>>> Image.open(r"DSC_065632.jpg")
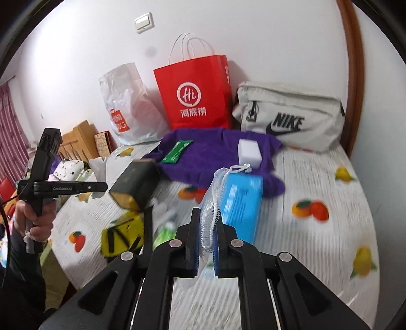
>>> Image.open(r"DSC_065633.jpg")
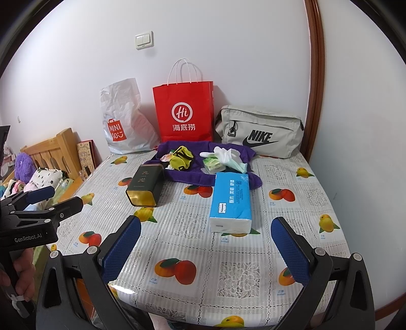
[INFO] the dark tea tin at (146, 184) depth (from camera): 384 mm
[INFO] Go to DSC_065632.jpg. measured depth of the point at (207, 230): 105 mm
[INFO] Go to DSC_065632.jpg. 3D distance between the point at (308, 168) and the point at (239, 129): 298 mm
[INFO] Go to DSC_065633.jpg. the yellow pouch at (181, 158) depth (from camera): 528 mm
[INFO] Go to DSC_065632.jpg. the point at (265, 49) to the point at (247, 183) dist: 482 mm
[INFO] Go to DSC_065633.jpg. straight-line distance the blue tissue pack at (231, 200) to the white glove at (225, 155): 174 mm
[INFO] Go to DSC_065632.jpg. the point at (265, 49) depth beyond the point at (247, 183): 128 mm
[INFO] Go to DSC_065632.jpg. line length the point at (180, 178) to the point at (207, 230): 274 mm
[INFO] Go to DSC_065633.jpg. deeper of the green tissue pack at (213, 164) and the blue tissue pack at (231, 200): the green tissue pack
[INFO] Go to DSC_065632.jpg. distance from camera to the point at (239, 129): 553 mm
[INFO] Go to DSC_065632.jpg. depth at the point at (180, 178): 370 mm
